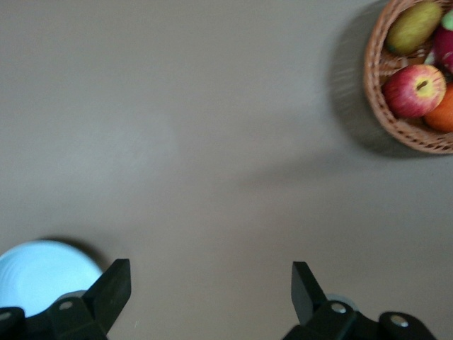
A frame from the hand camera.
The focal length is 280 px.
- the oval brown wicker basket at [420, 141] offset from gripper (L/R): right by 27.7 cm
- planar gripper move to the apple at [413, 92]: right by 25.3 cm, up by 15.1 cm
- range to the light blue plate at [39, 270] from gripper tips: 41.9 cm
- fingertip plane to the apple at [413, 92]: 20.9 cm
- the oval brown wicker basket depth: 37.8 cm
